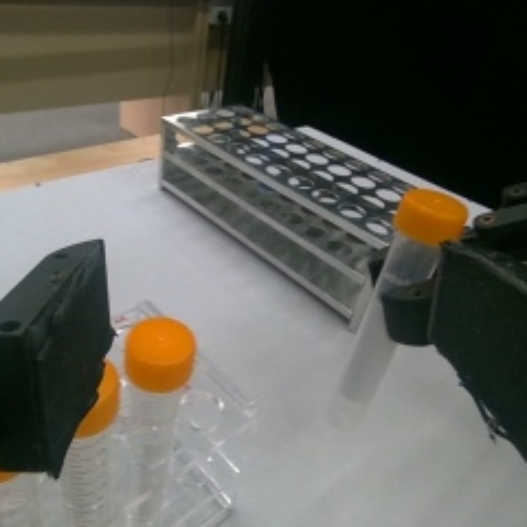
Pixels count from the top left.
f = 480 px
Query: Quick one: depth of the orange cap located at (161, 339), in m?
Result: 0.139 metres
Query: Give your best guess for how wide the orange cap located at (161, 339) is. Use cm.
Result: 1.9 centimetres
